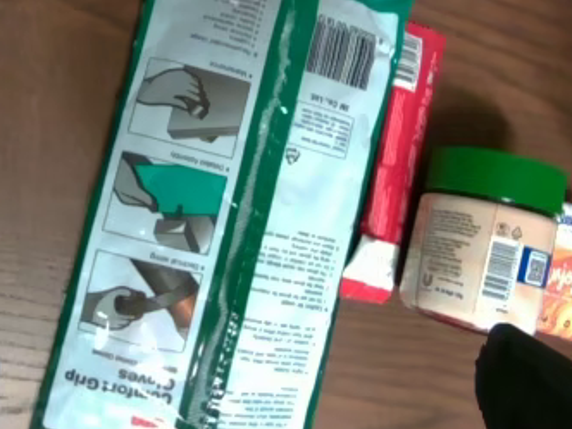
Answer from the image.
Sweeping the packet at pixel column 180, row 385 away from the barcode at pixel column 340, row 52 means moving it which way in the image, left or right?
left

Suppose someone nudged the barcode farther from the gripper. In the camera's view, would it shift right or left?
right

If a horizontal line swept down the image from its top edge, which would it touch first, the barcode or the packet at pixel column 180, row 385?
the barcode

Suppose the picture is drawn on a screen starting at its top row. Which shows up first, the packet at pixel column 180, row 385 or the barcode?
the barcode

